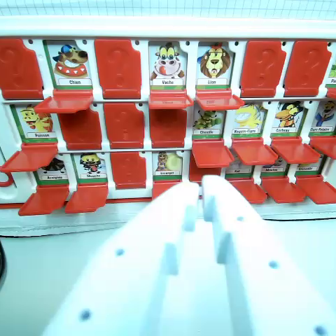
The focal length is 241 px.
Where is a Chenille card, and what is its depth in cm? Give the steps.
Pixel: (207, 120)
Opposite edges: (194, 122), (223, 124)
Apparent size = sqrt((223 - 194)**2 + (124 - 122)**2) = 29 px
True size ~ 2.3 cm
Depth = focal length * true size / apparent size = 241 * 2.3 / 29 = 19.1 cm
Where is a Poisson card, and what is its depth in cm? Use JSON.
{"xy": [36, 122], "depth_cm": 18.0}
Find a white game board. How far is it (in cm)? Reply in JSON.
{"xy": [179, 29], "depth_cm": 14.8}
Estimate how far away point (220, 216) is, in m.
0.078
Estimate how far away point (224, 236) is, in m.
0.071
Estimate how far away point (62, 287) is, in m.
0.214
